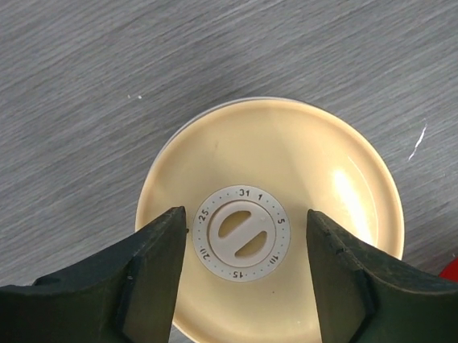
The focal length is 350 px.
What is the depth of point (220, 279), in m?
0.149
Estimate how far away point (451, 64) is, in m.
0.212
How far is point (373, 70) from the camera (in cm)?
21.2
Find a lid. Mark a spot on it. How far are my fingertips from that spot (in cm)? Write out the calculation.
Where the fingertips would meet: pixel (245, 218), depth ≈ 14.9 cm
Lid: pixel (266, 159), depth ≈ 14.3 cm
Ahead = object depth - fingertip depth = 14.3 - 14.9 = -0.6 cm
Right of the fingertips ≈ 0.9 cm
Down from the fingertips ≈ -2.4 cm
Distance = sqrt(ahead^2 + right^2 + down^2) = sqrt((-0.6)^2 + 0.9^2 + (-2.4)^2) = 2.6 cm
